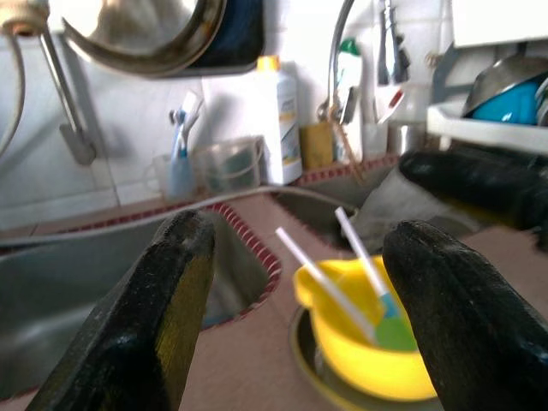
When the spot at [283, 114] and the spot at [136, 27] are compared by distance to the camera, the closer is the spot at [136, 27].
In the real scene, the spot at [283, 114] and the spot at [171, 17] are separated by 23.3 centimetres, point to point.
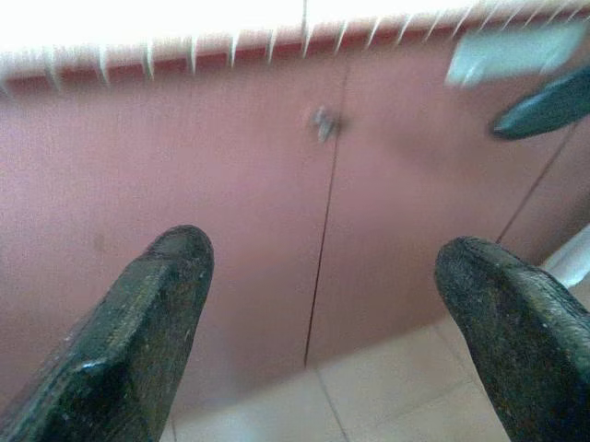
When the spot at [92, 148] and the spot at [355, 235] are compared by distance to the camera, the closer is the spot at [92, 148].
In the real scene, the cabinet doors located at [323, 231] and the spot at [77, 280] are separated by 25.8 centimetres, point to point.
